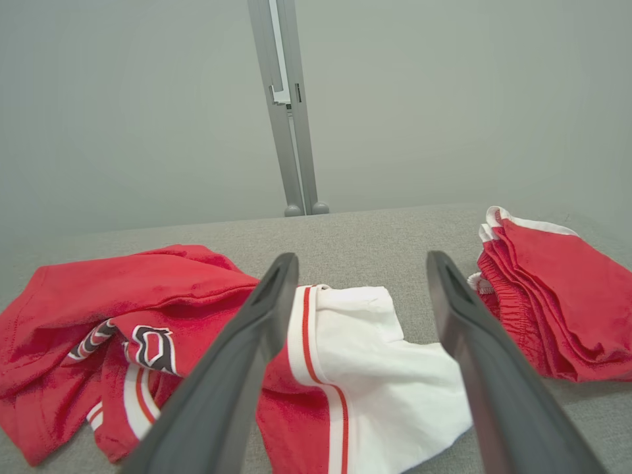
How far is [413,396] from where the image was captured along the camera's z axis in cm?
18.3

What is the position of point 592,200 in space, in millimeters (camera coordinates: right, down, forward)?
(693, -92, 737)

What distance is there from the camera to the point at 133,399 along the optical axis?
0.743 feet

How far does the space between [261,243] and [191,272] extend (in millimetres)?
167

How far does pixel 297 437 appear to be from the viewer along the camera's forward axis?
0.194 metres

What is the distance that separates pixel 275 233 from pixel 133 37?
1.599ft

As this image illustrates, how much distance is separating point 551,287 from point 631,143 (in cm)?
73.6

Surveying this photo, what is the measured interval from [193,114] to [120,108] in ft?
0.472

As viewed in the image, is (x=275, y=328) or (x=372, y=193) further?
(x=372, y=193)

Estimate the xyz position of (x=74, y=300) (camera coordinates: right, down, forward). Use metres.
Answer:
(-0.194, 0.051, 0.276)

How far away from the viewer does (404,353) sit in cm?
19.6

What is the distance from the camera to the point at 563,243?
0.963 feet

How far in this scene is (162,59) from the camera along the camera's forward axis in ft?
2.067

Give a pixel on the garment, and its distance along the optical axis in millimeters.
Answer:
[146,289], 246 millimeters

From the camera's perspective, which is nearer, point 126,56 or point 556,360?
point 556,360

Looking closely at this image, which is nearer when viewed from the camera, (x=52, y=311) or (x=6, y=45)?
(x=52, y=311)

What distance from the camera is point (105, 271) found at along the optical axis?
0.954 ft

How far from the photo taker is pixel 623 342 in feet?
0.632
